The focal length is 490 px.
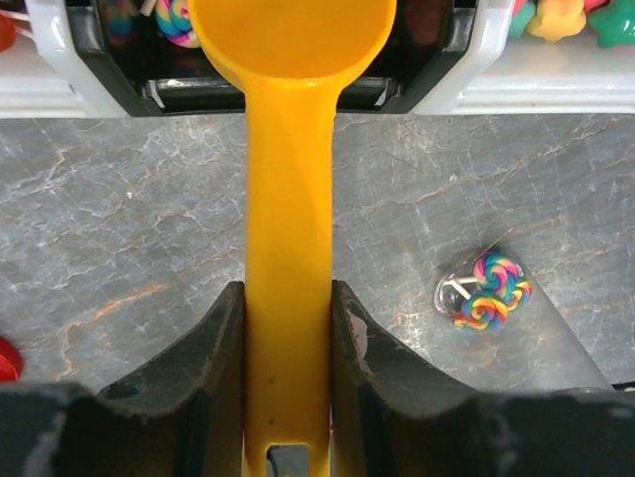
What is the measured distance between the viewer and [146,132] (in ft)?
0.780

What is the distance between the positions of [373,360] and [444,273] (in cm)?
23.6

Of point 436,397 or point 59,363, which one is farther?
point 59,363

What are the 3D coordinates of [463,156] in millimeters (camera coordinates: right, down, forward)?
(78, -44, 266)

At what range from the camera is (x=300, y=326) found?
0.118 m

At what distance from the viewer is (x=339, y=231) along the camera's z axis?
0.286 m

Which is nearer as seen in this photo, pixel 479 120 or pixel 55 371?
pixel 479 120

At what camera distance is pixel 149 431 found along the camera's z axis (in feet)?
0.144

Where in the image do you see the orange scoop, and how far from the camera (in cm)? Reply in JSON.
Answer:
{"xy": [288, 22], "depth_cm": 12.2}

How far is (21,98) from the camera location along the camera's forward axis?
0.599 feet

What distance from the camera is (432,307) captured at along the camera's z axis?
330 millimetres

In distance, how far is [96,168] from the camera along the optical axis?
246mm

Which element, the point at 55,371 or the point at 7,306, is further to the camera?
the point at 55,371

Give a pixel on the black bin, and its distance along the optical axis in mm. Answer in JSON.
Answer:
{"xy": [437, 22], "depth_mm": 153}

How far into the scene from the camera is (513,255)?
1.018ft

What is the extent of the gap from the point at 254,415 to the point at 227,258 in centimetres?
17.9

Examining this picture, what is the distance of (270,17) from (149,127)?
0.441 ft

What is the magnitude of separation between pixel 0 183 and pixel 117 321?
0.109 metres

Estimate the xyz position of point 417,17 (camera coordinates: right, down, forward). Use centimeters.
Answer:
(3.3, -7.3, 16.2)
